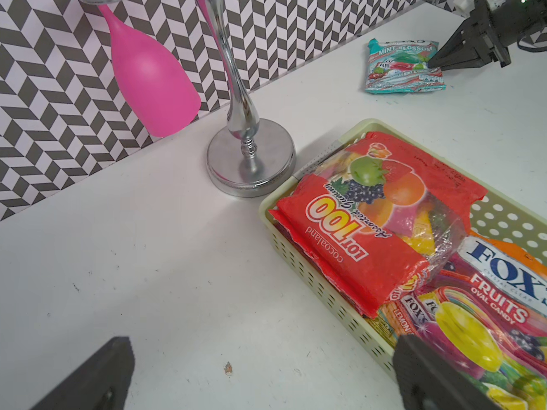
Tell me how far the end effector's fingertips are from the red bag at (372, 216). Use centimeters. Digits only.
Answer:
20.9
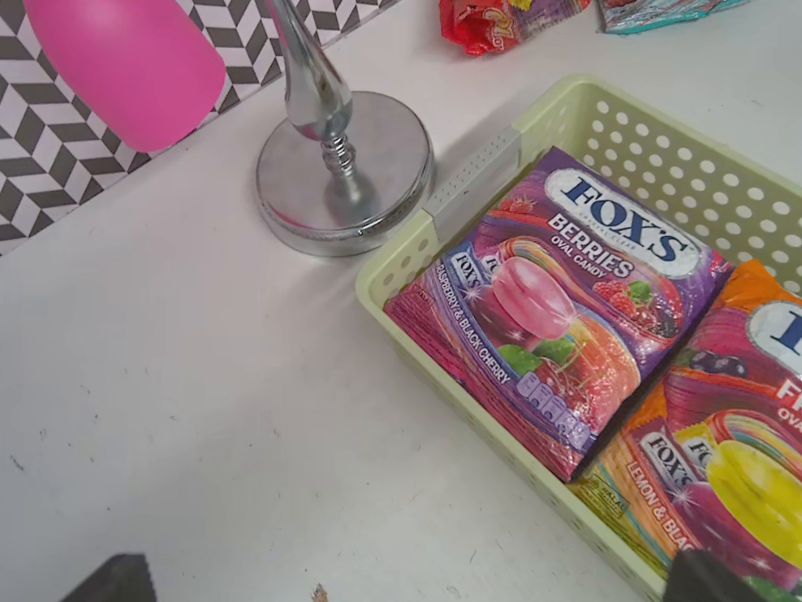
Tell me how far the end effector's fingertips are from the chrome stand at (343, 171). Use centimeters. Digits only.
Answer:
35.0
